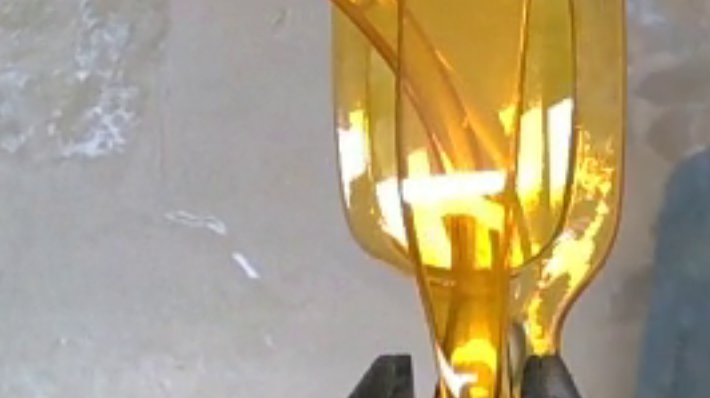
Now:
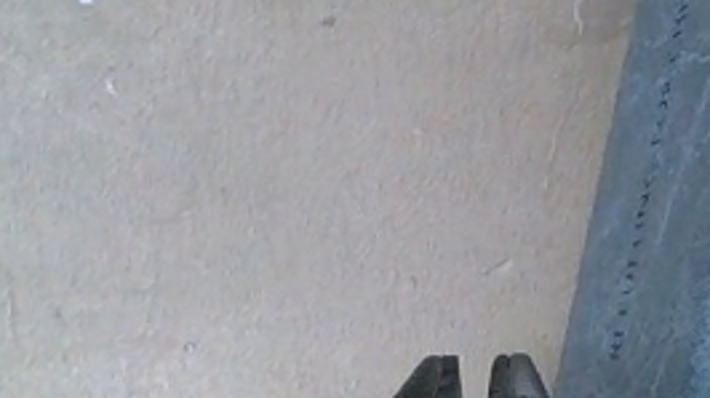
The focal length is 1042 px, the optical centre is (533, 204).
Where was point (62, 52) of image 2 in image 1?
[236, 313]
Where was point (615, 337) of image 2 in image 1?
out of view
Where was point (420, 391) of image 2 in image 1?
on the gripper
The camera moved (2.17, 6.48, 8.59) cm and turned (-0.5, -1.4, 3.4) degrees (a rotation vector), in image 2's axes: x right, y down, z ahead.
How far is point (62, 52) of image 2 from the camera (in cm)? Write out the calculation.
In image 1: (236, 313)
Lens distortion: small
Without the rotation = (236, 313) rotated by (0.5, 1.4, -3.4) degrees = (270, 320)
Disparity in y = 320 - 52 = 268 px
Pixels from centre = 320 - 204 = 116 px
Depth = (focal length * move down - pixels from centre * move ahead) / disparity = (1042 * 6.48 - 116 * 8.59) / 268 = (6752.16 - 996.44) / 268 = 5755.72 / 268 = 21.5 cm
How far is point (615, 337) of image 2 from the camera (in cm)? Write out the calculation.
In image 1: out of view, so can't triangulate
Depth by eye ~ 16.1 cm
